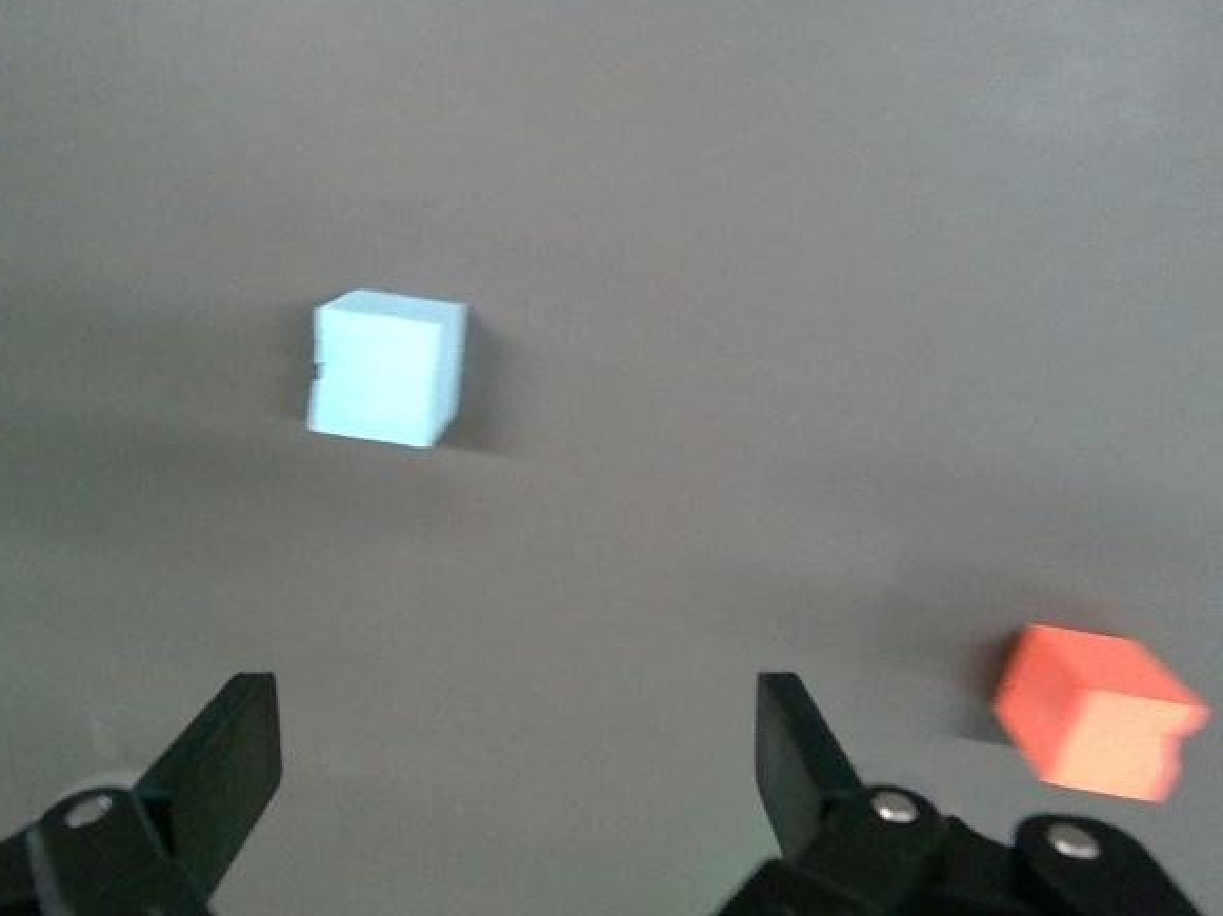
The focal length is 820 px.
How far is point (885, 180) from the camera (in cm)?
40.0
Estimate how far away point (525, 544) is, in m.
0.47
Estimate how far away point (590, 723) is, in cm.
50.6
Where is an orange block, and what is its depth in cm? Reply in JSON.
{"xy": [1089, 706], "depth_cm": 41.7}
